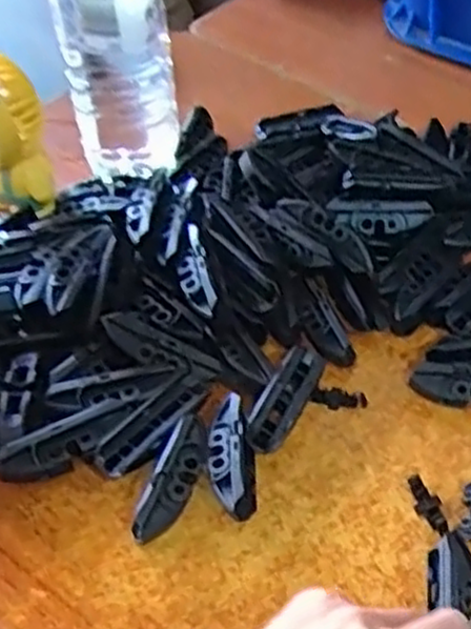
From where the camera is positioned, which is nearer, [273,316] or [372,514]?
[372,514]

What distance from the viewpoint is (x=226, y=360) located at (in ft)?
1.429

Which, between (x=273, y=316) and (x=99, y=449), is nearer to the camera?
(x=99, y=449)

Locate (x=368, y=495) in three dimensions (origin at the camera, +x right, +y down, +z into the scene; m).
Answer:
(0.070, 0.096, 0.393)

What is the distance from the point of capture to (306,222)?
48.2 cm

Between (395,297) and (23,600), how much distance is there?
271 mm

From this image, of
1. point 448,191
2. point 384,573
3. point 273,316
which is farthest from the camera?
point 448,191

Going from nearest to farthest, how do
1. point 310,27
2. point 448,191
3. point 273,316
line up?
1. point 273,316
2. point 448,191
3. point 310,27

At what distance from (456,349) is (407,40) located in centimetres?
38.8

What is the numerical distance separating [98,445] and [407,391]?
17.6 cm

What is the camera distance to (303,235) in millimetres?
476

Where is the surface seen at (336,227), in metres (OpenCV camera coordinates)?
(0.063, -0.052, 0.476)

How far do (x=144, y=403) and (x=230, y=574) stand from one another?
0.106 meters

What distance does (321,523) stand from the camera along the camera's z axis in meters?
0.383

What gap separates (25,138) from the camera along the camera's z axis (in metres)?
0.515

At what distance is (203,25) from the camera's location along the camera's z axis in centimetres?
77.1

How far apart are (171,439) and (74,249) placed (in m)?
0.144

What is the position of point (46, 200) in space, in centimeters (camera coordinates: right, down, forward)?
(-12.7, -7.5, 55.6)

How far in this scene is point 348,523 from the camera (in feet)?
1.254

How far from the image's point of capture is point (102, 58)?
52.0cm

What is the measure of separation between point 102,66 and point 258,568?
33.7 cm

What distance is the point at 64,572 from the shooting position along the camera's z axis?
0.373 m

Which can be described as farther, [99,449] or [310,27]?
[310,27]
